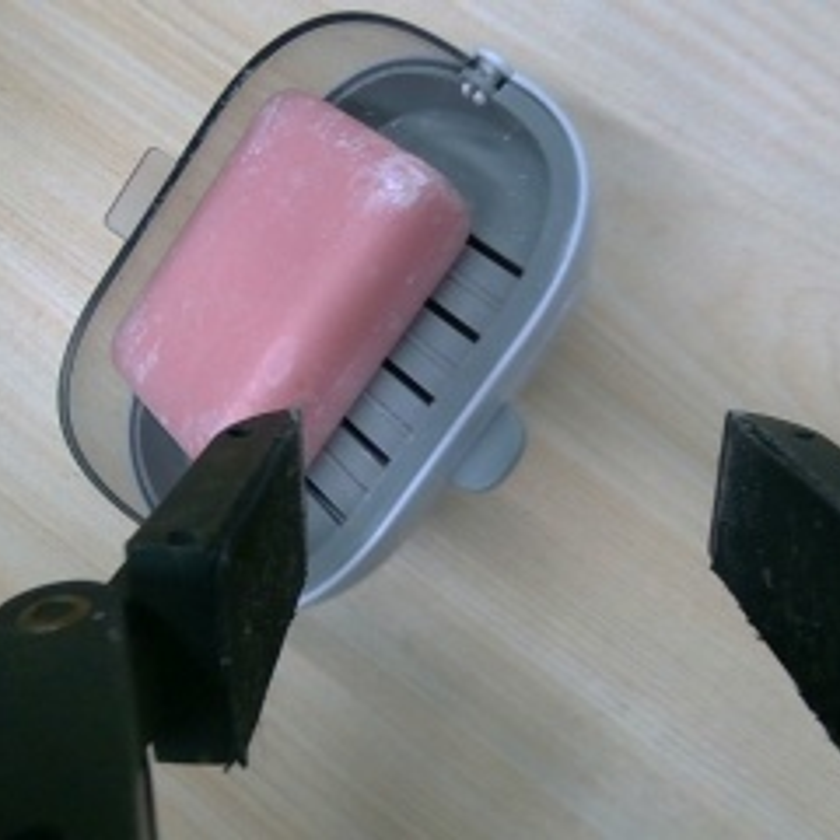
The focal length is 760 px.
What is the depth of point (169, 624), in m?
0.070
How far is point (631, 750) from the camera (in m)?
0.217
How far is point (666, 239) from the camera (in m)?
0.203
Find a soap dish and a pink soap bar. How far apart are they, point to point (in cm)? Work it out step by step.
Soap dish: pixel (428, 435), depth ≈ 16.7 cm
Pink soap bar: pixel (316, 246), depth ≈ 14.9 cm
Gap in the image plane ≈ 4.3 cm
Depth gap = 16.7 − 14.9 = 1.8 cm
Total distance = √(gap in the image plane² + depth gap²) = √(4.3² + 1.8²) = 4.7 cm
